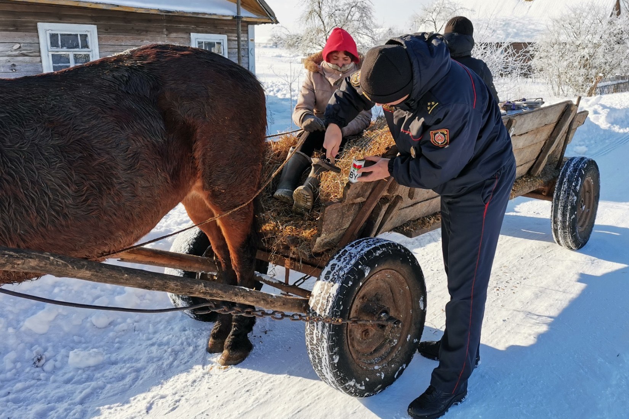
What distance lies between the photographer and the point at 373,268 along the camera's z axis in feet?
8.18

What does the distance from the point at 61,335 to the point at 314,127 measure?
2.34 metres

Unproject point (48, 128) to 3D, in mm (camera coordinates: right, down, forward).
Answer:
(-1260, -382, 2100)

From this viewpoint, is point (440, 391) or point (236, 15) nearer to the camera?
point (440, 391)

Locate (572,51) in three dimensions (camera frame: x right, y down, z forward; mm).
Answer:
(10000, -6136, 17188)

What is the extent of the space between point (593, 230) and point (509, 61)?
1183 centimetres

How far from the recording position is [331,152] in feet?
9.21

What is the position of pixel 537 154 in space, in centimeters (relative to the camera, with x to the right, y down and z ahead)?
(222, -55, 441)

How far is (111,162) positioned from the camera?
2238 millimetres

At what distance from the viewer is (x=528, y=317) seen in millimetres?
3521

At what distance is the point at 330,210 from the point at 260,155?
30.3 inches

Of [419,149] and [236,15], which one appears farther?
[236,15]

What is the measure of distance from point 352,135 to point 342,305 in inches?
60.2

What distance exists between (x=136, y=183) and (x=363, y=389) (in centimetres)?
173

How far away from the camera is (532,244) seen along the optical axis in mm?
4855

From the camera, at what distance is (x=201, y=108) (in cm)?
258

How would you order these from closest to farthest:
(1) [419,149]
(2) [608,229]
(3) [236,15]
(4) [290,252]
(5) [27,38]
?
(1) [419,149] < (4) [290,252] < (2) [608,229] < (5) [27,38] < (3) [236,15]

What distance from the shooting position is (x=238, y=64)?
2799 mm

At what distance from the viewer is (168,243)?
4.50 m

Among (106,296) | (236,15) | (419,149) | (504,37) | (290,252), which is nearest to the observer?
(419,149)

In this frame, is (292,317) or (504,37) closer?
(292,317)

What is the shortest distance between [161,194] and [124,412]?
51.0 inches

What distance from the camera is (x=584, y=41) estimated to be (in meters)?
17.1
